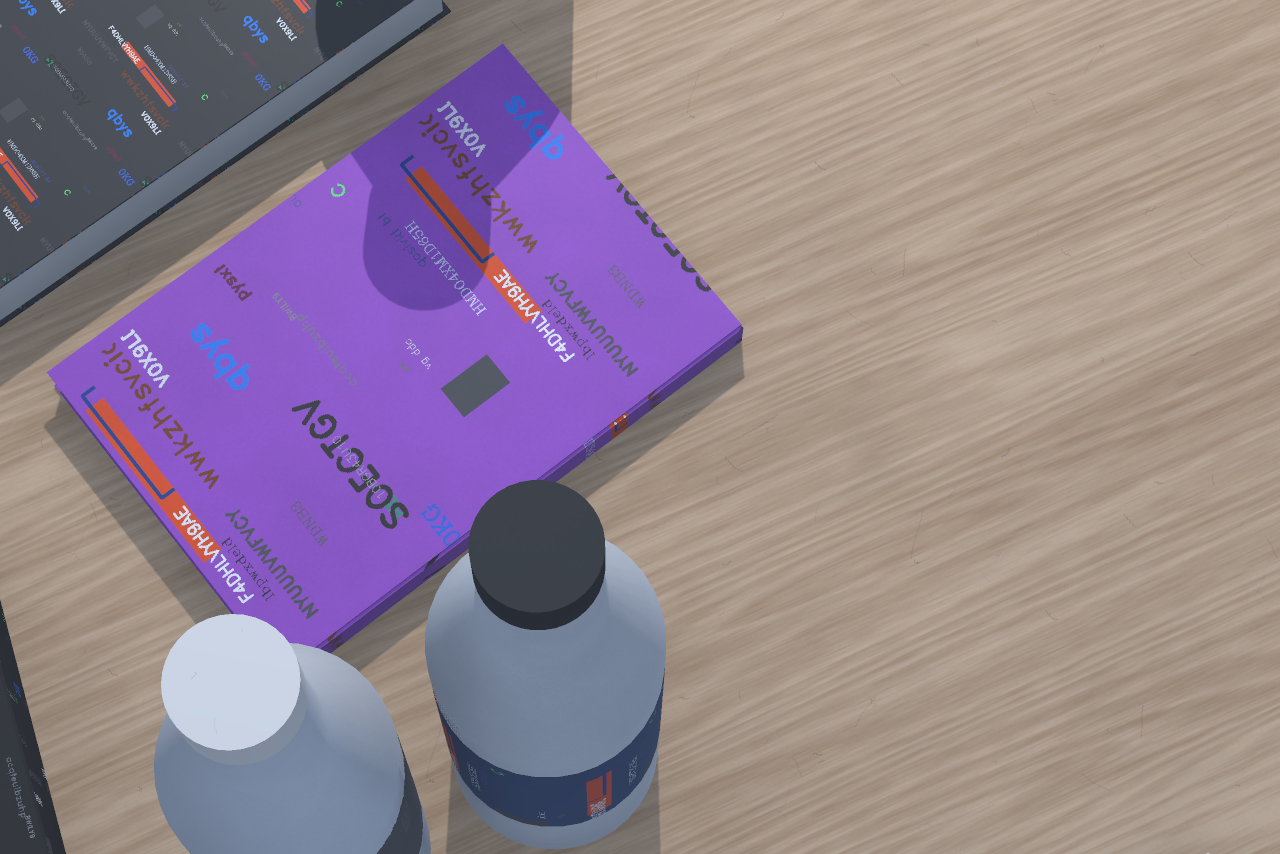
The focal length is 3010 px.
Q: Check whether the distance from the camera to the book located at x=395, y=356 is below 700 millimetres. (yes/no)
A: No
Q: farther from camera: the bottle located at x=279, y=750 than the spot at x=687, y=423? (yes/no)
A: No
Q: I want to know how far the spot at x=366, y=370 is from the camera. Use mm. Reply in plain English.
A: That's 898 millimetres.
